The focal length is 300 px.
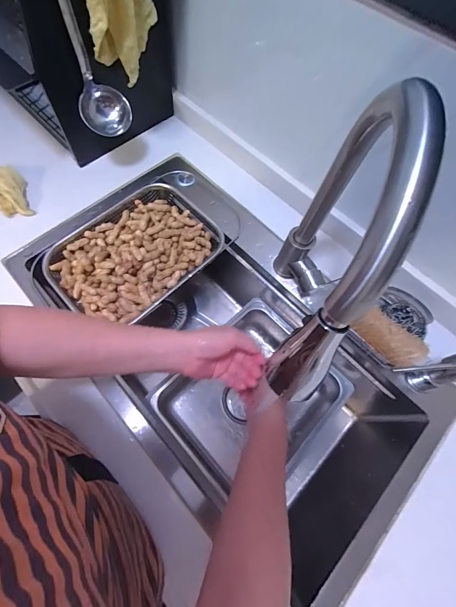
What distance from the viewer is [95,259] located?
0.505 m

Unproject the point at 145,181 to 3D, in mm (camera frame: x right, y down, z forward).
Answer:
(-172, -253, 583)

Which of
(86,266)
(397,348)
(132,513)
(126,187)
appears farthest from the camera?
(126,187)

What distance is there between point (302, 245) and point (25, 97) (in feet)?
2.218

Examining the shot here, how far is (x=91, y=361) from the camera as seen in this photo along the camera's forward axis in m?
0.338

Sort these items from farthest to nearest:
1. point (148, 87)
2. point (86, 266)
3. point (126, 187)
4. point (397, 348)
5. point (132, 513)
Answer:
point (148, 87), point (126, 187), point (86, 266), point (397, 348), point (132, 513)

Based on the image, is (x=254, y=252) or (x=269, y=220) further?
(x=269, y=220)

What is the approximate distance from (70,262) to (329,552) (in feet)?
1.906

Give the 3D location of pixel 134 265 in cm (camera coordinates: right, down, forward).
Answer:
(-17.0, -7.2, 52.5)

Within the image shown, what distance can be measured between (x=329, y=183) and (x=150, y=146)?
42.1cm

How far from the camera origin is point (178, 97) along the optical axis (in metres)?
0.591

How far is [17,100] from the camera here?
2.006 ft

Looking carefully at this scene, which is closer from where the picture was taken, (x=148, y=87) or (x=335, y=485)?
(x=335, y=485)

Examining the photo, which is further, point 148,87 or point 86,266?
point 148,87

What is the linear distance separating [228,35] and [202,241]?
0.414m

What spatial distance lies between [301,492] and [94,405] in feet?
1.345

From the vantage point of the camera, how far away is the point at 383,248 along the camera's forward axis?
18.8 cm

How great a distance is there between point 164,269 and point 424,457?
0.491 m

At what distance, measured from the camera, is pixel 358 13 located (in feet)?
1.920

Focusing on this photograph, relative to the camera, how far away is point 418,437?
46.9 centimetres

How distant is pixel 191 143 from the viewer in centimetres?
61.9

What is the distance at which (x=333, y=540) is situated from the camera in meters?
0.436

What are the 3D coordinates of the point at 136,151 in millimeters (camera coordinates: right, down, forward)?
(-195, -324, 596)
